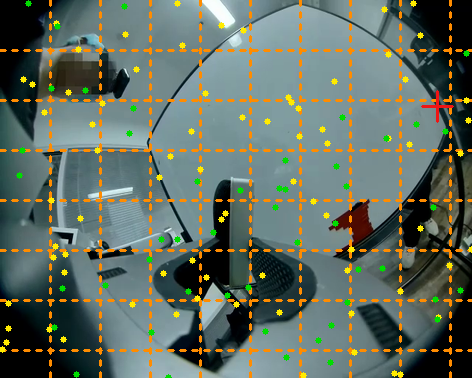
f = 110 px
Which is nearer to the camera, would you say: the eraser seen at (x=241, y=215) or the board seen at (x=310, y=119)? the eraser
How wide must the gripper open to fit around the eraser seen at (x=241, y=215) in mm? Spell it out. twenty-two millimetres
